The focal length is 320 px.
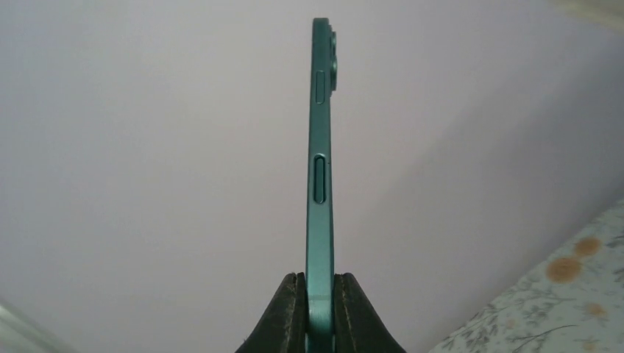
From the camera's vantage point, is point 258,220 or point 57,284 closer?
point 258,220

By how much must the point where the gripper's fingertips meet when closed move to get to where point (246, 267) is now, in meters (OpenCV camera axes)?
(-0.099, 0.099, 0.369)

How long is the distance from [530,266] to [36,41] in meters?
0.723

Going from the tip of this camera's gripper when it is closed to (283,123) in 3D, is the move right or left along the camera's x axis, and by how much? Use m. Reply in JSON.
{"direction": "left", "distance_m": 0.040}

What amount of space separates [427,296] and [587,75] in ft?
1.141

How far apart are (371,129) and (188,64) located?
247 mm

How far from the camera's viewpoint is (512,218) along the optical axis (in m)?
0.426

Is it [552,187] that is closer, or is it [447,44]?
[447,44]

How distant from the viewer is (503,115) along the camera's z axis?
1.293 ft

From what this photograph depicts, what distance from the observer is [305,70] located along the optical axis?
1.300 ft

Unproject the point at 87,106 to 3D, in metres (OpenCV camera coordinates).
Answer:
(-0.301, -0.092, 0.419)

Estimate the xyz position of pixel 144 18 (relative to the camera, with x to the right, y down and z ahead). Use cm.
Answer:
(-21.1, -19.7, 39.4)

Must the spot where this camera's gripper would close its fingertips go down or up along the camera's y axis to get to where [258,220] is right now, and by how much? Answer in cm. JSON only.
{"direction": "down", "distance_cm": 2.9}

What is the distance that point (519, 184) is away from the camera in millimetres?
415

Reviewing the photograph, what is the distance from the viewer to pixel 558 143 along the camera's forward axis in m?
0.399

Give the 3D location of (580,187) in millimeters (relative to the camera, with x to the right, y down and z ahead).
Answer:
(349, 15, 411)

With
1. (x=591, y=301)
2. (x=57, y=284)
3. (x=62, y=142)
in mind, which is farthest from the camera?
(x=57, y=284)

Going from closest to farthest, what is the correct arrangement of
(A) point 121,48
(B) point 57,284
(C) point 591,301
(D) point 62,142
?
(C) point 591,301
(A) point 121,48
(D) point 62,142
(B) point 57,284

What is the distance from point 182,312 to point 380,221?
33.4 centimetres

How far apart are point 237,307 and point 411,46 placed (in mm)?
436

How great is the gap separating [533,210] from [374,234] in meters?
0.214

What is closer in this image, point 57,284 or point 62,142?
point 62,142

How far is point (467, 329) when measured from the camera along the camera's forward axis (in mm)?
447

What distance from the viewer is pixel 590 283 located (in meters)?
0.361

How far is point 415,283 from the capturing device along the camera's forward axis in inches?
18.00

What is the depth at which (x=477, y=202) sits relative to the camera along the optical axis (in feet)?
1.388

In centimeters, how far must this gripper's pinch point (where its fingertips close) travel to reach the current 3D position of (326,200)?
2.8
